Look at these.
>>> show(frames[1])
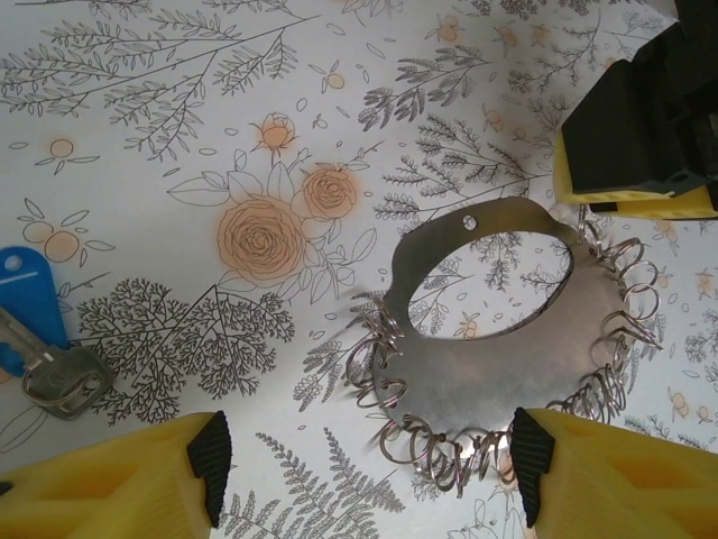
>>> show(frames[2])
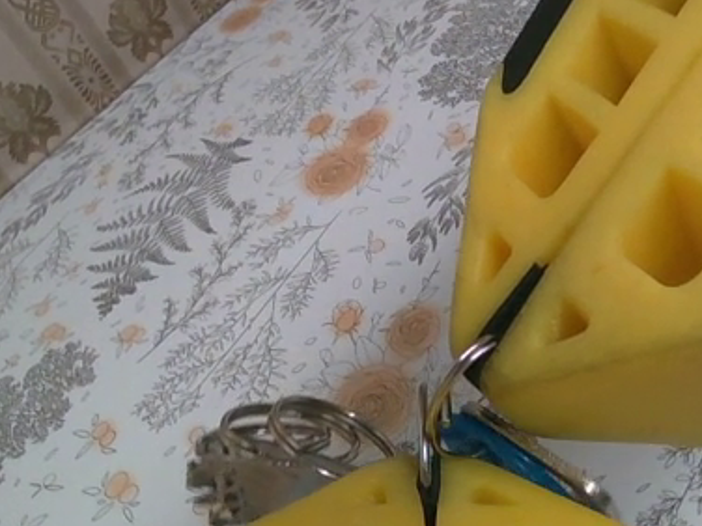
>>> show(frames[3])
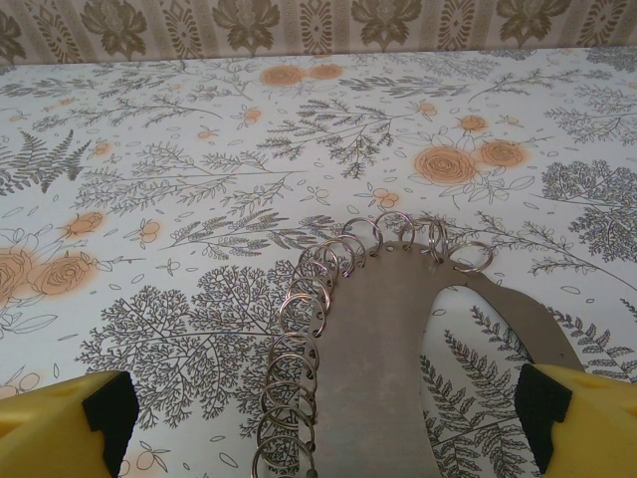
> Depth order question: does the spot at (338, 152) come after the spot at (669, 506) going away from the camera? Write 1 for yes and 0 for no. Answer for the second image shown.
1
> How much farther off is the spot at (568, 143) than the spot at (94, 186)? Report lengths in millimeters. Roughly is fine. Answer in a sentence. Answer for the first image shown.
Taking the spot at (94, 186) as the reference, the spot at (568, 143) is farther away by 28 mm.
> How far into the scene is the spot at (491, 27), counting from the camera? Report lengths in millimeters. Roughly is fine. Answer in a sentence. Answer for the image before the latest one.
From where the picture was taken, the spot at (491, 27) is about 501 mm away.
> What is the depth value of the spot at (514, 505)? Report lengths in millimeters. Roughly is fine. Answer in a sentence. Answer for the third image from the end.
The z-distance from the camera to the spot at (514, 505) is 206 mm.
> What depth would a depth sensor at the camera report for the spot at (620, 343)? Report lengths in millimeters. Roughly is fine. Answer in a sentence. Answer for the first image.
From where the picture was taken, the spot at (620, 343) is about 253 mm away.
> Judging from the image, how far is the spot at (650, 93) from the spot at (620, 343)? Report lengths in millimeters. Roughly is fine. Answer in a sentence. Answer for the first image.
The estimated distance from the spot at (620, 343) to the spot at (650, 93) is 140 mm.
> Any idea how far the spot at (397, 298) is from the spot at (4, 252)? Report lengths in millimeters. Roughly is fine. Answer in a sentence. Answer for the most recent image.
The estimated distance from the spot at (4, 252) to the spot at (397, 298) is 232 mm.
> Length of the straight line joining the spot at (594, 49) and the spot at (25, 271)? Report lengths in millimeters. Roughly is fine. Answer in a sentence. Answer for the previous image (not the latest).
The estimated distance from the spot at (25, 271) to the spot at (594, 49) is 490 mm.
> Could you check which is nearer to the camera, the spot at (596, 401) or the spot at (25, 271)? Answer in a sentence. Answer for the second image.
Of the spot at (25, 271) and the spot at (596, 401), the one nearer the lens is the spot at (596, 401).
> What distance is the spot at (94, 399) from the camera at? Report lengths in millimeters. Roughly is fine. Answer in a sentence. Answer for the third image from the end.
The range from the camera to the spot at (94, 399) is 161 mm.
